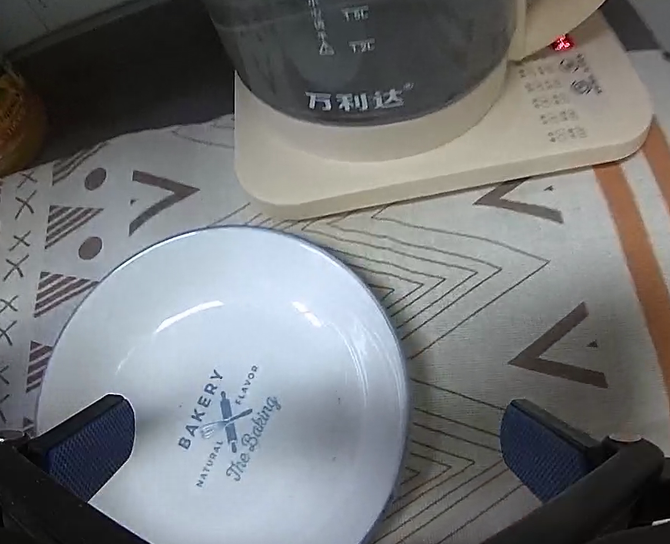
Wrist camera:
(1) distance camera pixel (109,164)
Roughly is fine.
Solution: 0.33 metres.
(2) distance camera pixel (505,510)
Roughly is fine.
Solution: 0.21 metres.
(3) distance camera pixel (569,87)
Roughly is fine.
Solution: 0.27 metres.
